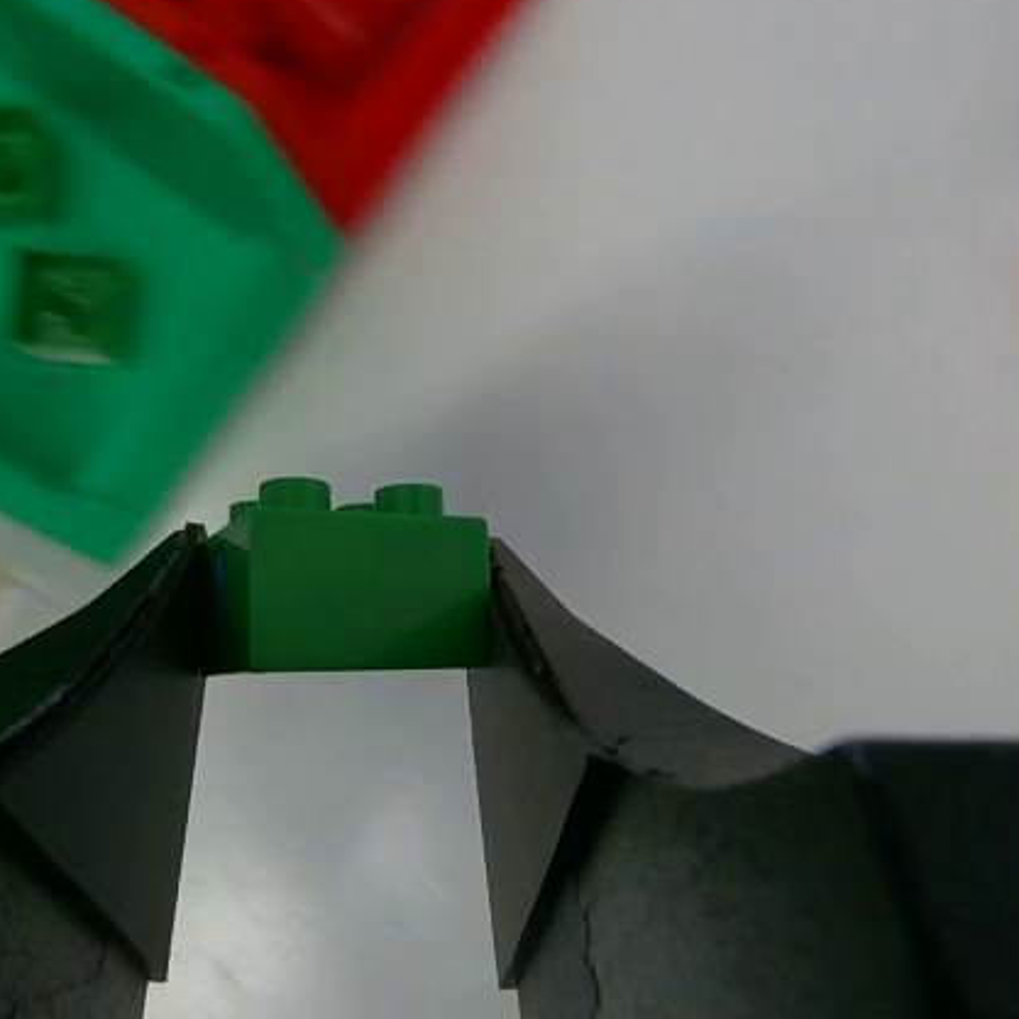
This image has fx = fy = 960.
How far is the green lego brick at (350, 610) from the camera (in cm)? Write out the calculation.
True size ~ 2.0 cm
Edges: (350, 504), (350, 670)
Apparent size = 670 - 504 = 166 px
Depth = focal length * true size / apparent size = 960 * 2.0 / 166 = 11.6 cm
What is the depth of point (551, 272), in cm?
32.9
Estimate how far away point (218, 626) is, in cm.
12.9
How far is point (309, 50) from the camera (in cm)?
29.5
